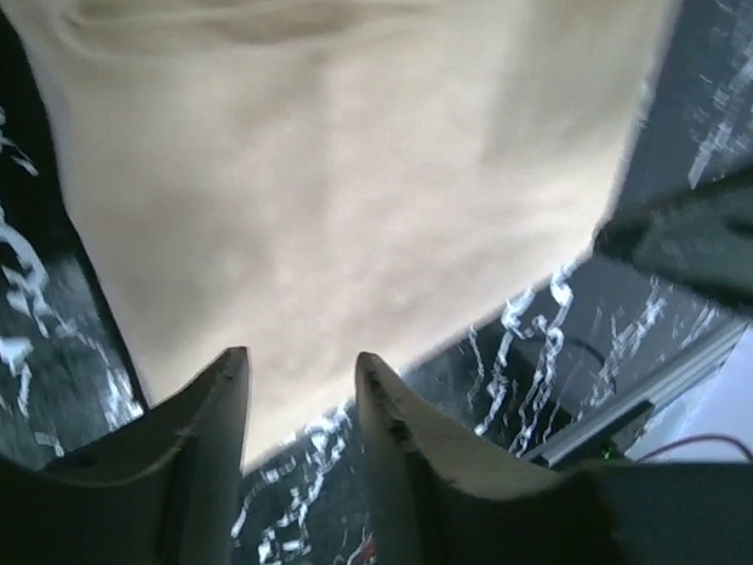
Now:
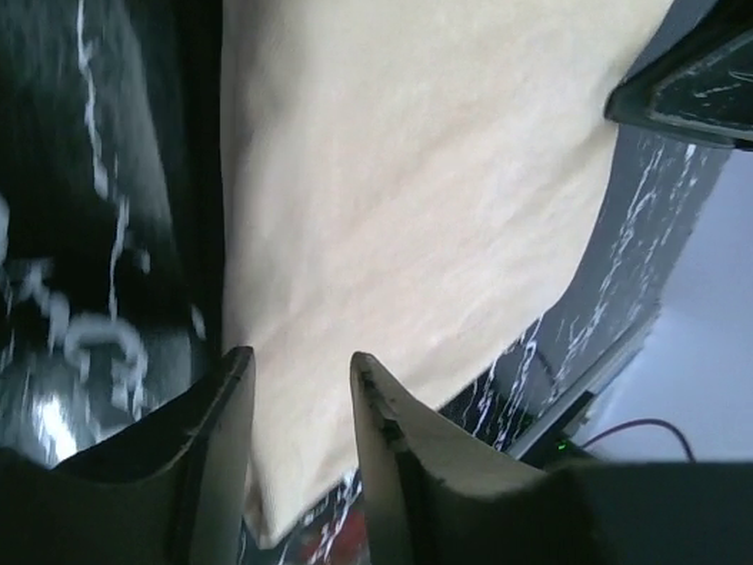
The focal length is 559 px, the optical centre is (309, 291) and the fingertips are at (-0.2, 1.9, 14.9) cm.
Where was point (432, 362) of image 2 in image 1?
[402, 323]
